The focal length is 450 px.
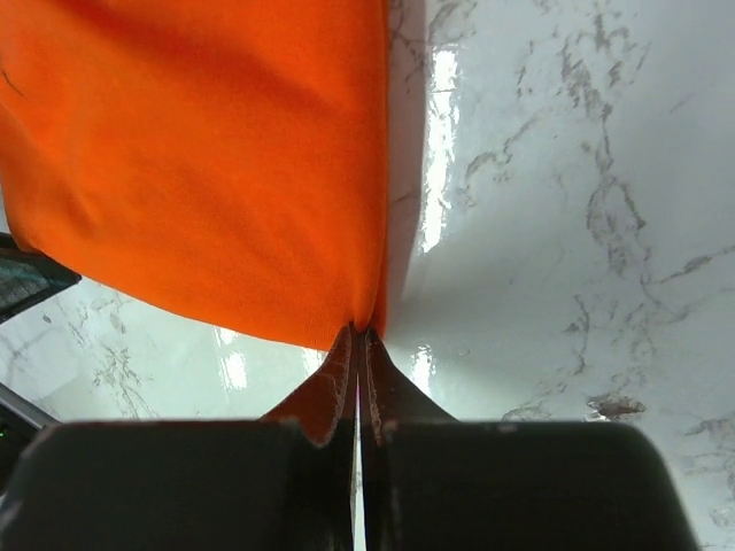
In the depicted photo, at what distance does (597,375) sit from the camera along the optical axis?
12.1 cm

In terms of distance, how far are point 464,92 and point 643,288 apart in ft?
0.205

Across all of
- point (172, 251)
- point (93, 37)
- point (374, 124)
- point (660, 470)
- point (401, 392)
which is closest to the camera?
point (660, 470)

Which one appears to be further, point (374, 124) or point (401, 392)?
point (374, 124)

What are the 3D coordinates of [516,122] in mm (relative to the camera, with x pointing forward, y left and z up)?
(102, -35, 35)

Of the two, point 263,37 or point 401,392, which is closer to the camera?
point 401,392

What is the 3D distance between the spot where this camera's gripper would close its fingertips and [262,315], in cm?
3.9

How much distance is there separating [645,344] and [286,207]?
0.105 m

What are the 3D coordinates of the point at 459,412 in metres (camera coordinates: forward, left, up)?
(0.152, -0.032, -0.046)

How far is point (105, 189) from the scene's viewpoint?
17.8cm

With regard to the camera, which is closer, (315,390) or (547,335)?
(315,390)

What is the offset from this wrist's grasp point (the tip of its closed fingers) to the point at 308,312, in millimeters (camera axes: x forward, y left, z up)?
(5, 18, 8)

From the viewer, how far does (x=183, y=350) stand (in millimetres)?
228

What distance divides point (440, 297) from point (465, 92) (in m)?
0.058

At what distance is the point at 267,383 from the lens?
7.96 inches

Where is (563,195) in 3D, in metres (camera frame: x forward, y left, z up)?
(0.104, -0.046, 0.019)

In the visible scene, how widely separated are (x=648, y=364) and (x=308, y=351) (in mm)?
114

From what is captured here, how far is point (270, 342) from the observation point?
0.187 m

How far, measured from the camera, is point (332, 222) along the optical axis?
0.132 metres

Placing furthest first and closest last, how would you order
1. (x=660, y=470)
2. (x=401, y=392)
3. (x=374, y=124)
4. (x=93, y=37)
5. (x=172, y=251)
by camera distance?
(x=172, y=251), (x=93, y=37), (x=374, y=124), (x=401, y=392), (x=660, y=470)

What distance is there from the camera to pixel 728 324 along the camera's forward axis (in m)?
0.099

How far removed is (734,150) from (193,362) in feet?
0.733

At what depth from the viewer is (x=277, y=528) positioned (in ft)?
0.110

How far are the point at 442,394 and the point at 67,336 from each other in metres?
0.270

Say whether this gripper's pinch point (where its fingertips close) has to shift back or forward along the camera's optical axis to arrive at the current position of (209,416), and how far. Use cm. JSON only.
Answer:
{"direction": "forward", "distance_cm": 9.7}

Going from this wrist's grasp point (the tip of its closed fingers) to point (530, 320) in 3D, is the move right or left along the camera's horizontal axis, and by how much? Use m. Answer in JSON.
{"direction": "right", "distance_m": 0.047}

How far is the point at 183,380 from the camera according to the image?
0.797ft
